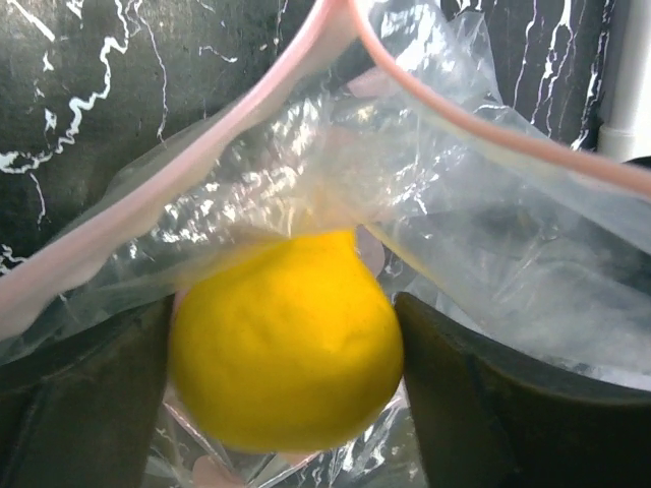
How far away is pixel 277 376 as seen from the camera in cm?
10.9

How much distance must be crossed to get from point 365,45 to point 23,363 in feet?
0.48

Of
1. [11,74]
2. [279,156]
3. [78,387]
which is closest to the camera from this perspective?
[78,387]

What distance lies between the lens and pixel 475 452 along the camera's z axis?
0.283 feet

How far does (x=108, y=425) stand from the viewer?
0.300 feet

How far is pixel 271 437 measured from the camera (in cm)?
11.2

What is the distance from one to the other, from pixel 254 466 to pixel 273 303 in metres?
0.13

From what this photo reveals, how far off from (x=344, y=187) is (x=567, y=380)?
0.338 feet

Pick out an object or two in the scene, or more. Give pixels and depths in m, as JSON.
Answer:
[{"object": "yellow lemon", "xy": [288, 356], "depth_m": 0.109}]

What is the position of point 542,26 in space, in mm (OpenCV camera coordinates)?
(117, -117, 247)

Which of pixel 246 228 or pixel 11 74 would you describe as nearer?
pixel 11 74

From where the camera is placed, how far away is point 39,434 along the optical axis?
65mm

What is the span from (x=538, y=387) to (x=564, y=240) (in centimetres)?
12.5

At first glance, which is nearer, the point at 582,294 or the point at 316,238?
the point at 316,238

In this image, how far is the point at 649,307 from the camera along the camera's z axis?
148 mm

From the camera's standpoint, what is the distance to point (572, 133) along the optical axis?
1.024ft

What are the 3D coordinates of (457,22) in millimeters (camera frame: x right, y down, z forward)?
(58, -98, 200)

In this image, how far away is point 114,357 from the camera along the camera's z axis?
3.71 inches
